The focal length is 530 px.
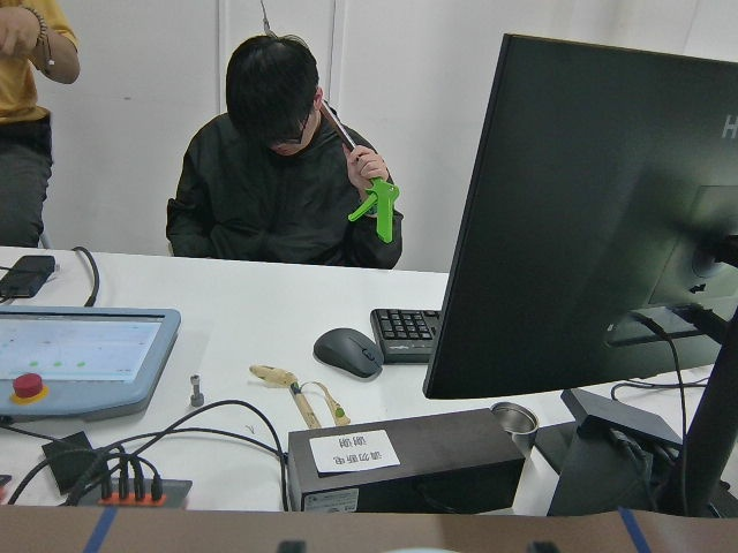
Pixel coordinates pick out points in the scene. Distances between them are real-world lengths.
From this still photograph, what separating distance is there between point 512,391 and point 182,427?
0.382 metres

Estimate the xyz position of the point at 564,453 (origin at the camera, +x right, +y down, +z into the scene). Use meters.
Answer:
(0.230, 0.212, 0.631)

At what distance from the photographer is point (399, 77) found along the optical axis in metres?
2.095

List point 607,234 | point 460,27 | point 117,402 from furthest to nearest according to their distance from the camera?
point 460,27
point 117,402
point 607,234

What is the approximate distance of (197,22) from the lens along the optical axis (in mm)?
1958

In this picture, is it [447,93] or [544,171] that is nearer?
[544,171]

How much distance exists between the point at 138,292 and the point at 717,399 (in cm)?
82.9

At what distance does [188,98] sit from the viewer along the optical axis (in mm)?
2066

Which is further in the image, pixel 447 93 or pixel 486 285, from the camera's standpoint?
pixel 447 93

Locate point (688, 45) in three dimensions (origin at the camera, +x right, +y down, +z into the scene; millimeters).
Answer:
(878, -633, 1463)

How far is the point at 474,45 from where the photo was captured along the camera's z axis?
206.7cm

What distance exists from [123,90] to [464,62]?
4.318 feet

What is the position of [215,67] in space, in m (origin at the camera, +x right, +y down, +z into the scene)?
(-0.591, -0.790, 2.027)

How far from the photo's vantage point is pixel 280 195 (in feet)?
4.232

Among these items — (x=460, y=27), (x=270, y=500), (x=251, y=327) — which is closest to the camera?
(x=270, y=500)

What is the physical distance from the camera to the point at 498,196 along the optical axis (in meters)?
0.402

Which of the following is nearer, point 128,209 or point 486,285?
point 486,285

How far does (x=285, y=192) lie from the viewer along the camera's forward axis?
1291 millimetres

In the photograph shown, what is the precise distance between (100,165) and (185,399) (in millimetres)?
1805

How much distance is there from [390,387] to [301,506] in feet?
0.901

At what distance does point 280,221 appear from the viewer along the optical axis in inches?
50.69

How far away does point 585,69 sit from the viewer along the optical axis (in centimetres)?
37.4

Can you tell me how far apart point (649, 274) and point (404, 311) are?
0.460 metres
